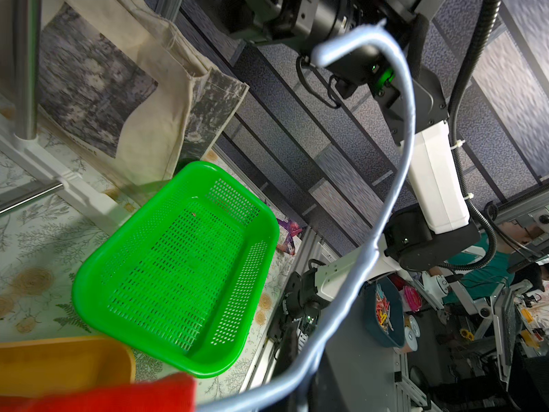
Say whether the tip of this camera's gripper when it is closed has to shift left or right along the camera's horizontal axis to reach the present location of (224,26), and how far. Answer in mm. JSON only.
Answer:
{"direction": "left", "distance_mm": 53}

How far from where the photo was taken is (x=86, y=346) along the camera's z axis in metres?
0.34

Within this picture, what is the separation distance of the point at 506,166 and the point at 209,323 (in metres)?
0.80

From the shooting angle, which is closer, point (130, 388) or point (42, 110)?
point (130, 388)

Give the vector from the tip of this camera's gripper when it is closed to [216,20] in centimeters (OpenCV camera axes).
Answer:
(-5.8, -19.6, 10.6)

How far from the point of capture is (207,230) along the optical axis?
595 mm

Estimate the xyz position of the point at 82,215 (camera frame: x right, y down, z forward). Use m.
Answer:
(-0.344, 0.016, 0.461)

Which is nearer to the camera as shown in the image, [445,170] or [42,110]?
[445,170]

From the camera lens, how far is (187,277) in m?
0.51

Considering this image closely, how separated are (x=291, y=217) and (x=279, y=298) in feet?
1.06

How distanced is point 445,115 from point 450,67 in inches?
16.48

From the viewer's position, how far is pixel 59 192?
44.6cm

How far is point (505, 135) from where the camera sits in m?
0.50

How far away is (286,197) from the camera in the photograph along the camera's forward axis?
0.85 meters

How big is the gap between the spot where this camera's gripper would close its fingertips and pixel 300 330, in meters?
0.56

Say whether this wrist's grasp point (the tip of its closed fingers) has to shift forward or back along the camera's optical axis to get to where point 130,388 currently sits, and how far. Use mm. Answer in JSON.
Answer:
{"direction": "back", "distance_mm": 17}

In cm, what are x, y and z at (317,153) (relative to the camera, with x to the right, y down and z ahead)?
(13.9, -15.4, 71.3)

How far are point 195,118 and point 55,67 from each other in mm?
206

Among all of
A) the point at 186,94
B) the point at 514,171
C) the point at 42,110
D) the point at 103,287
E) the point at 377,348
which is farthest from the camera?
the point at 377,348

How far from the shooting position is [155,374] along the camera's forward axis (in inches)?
15.95

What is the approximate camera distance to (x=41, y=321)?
1.203ft

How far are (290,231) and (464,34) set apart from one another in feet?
2.02

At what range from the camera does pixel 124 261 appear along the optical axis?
44.1 centimetres

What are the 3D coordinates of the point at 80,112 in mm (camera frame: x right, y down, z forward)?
(-331, -151, 438)

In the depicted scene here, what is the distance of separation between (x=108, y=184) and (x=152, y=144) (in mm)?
158

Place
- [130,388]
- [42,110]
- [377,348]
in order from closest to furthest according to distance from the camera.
[130,388], [42,110], [377,348]

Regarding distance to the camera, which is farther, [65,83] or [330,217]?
[330,217]
